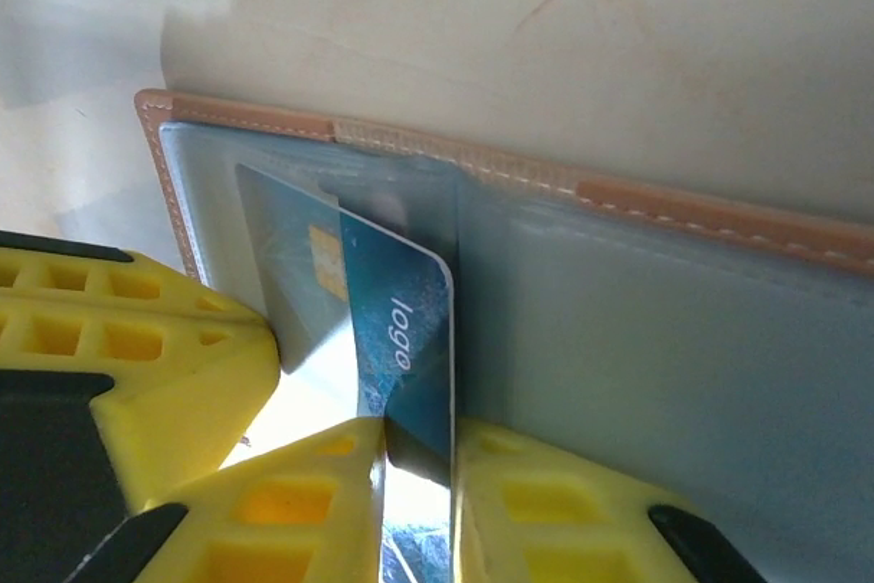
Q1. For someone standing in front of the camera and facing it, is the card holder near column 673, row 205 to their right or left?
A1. Left.

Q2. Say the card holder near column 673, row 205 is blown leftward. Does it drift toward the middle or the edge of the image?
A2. The middle.

